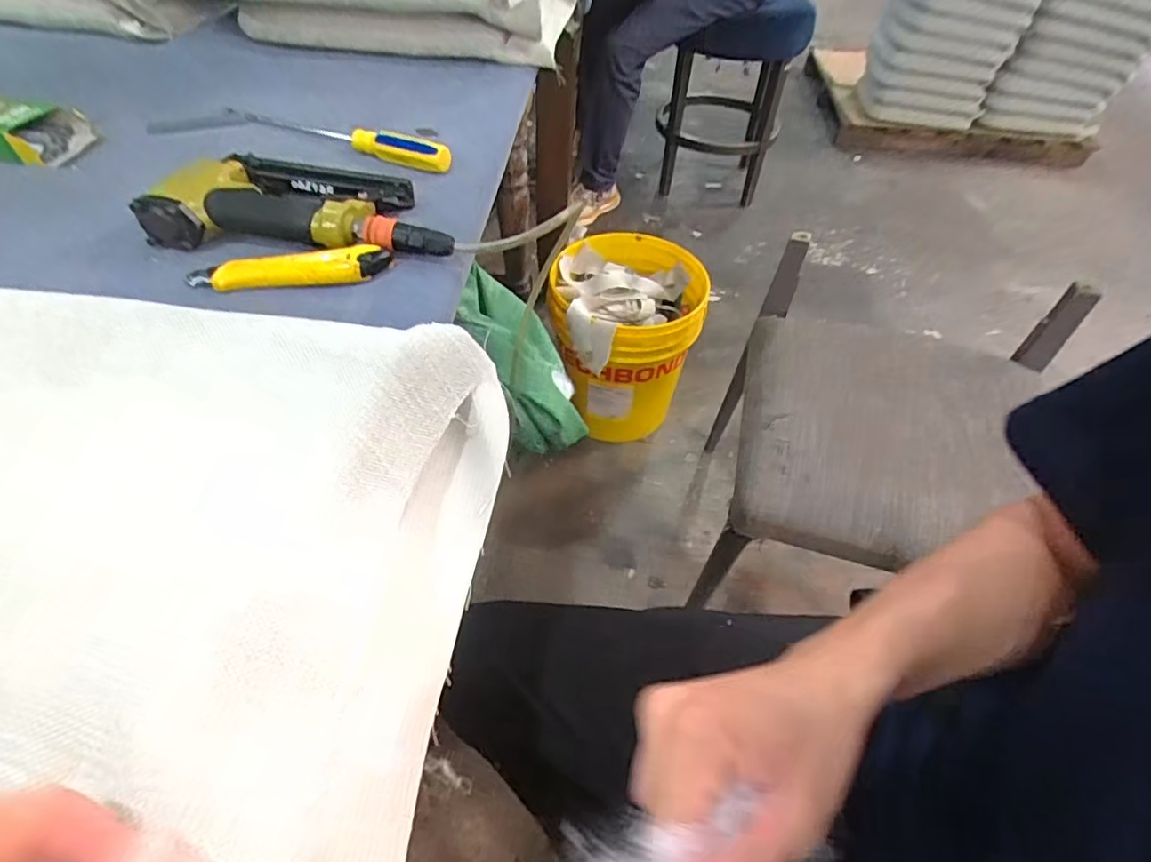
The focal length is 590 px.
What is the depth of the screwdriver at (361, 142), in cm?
64.2
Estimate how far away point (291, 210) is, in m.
0.507
